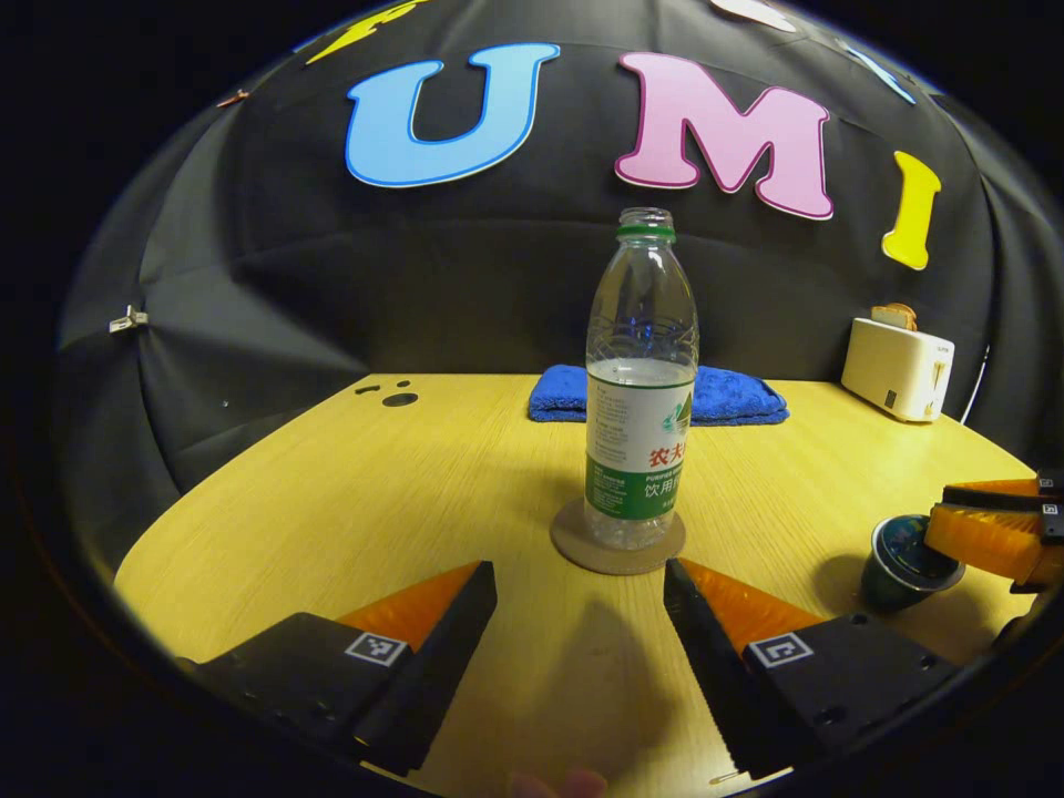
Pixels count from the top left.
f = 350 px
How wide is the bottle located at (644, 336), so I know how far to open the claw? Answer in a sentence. For the bottle located at (644, 336), the width is 54mm.
